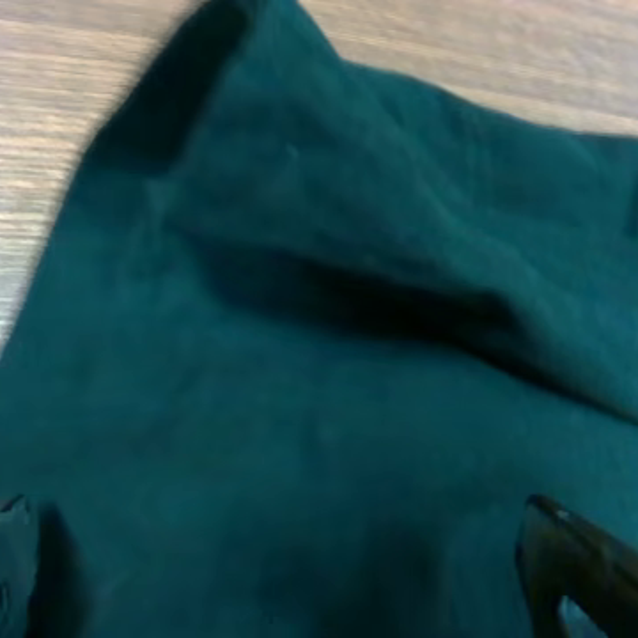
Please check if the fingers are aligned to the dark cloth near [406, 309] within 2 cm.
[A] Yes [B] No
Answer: B
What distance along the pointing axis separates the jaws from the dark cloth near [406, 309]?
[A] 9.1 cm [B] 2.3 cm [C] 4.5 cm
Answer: A
